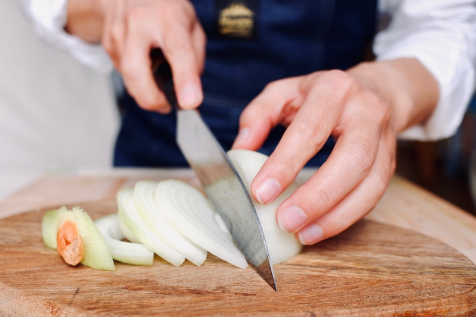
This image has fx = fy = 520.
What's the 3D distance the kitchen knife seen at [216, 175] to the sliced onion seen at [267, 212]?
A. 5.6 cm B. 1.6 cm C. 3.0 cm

A. 5.6 cm

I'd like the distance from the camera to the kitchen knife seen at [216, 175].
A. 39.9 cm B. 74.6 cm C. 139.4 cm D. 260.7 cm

A. 39.9 cm

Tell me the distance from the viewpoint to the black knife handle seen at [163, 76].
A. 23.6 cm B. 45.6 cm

B. 45.6 cm

